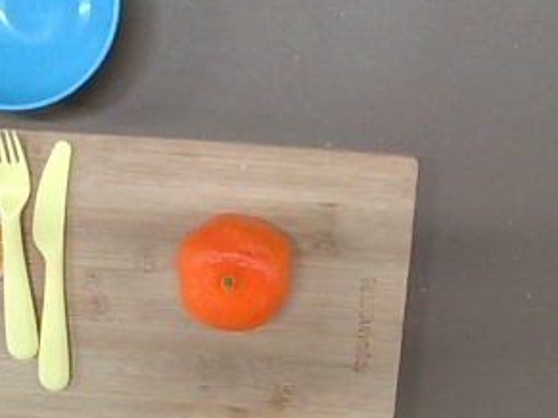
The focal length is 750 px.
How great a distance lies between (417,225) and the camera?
505 mm

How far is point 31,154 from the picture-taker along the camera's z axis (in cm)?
49.5

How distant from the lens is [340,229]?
0.496 m

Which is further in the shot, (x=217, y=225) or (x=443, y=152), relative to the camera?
(x=443, y=152)

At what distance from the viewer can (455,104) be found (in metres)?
0.492

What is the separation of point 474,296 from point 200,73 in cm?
24.0

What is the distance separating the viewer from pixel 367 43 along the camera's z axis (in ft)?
1.601

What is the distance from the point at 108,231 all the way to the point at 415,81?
0.227 m

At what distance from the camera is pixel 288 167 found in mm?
491

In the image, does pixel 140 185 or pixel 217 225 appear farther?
pixel 140 185

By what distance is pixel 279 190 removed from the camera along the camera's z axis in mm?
494

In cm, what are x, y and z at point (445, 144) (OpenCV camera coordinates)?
(11.2, -4.3, 49.7)

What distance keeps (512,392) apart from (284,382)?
162 mm

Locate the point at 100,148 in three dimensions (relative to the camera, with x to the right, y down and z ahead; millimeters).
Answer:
(-118, -40, 493)

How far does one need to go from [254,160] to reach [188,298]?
0.101 metres

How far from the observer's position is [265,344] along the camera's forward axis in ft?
1.676

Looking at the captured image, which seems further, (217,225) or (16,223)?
(16,223)

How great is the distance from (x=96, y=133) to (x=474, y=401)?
0.323 meters

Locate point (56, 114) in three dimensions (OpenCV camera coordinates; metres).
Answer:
(-0.149, -0.064, 0.502)

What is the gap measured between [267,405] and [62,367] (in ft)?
0.475

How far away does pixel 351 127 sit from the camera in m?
0.497
